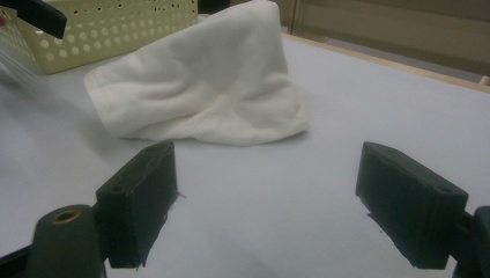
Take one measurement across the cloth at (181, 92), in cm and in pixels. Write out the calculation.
Actual span ~ 16.2 cm
Edge pixels: (98, 115), (286, 64)
Span in pixels = sqrt((286 - 98)**2 + (115 - 64)**2) = 195 px
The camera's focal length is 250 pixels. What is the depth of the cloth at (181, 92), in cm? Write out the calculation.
Distance = focal length * actual span / span in pixels = 250 * 16.2 / 195 = 20.8 cm
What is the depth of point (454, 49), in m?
1.301
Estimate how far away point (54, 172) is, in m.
0.191
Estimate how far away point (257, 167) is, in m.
0.199
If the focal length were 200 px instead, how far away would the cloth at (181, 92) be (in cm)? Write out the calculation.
Distance = focal length * actual span / span in pixels = 200 * 16.2 / 195 = 16.6 cm
